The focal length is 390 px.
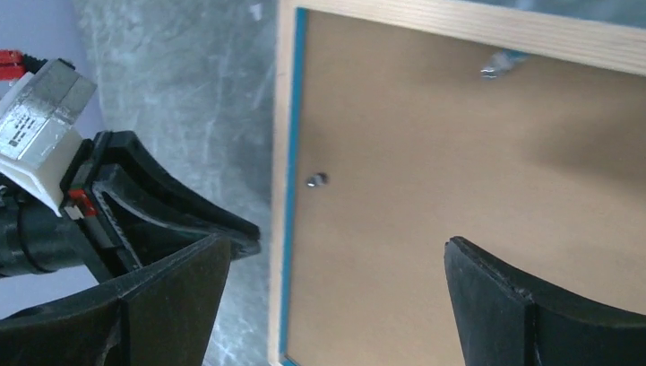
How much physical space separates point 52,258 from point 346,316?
199 mm

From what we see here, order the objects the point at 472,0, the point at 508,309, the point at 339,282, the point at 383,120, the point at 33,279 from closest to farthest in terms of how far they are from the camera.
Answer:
1. the point at 508,309
2. the point at 472,0
3. the point at 383,120
4. the point at 339,282
5. the point at 33,279

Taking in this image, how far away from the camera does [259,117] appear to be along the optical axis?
1.013ft

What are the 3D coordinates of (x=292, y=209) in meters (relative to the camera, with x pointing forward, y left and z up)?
(0.295, 0.022, -0.020)

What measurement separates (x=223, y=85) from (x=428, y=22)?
199 mm

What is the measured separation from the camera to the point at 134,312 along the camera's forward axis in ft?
0.28

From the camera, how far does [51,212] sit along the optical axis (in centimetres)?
24.7

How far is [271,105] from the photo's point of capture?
295mm

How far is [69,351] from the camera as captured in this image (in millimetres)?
67

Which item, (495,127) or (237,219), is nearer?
(495,127)

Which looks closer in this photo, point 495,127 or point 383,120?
point 495,127

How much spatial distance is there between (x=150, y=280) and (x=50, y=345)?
0.110 feet

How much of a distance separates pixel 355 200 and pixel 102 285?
0.17m

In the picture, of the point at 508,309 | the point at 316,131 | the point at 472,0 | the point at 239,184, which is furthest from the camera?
the point at 239,184

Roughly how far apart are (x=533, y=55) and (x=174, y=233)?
234 mm

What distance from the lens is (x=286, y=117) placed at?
0.854 feet

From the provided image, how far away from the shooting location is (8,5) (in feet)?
1.49

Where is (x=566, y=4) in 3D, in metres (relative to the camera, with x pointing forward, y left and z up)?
(0.153, -0.100, 0.073)

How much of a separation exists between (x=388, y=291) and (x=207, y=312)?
0.15 metres

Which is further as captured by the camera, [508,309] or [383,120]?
[383,120]

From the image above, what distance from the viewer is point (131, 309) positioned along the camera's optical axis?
85 millimetres

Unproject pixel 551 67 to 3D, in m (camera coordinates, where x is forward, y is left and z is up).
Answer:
(0.155, -0.095, 0.048)

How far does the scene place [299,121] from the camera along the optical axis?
0.864ft
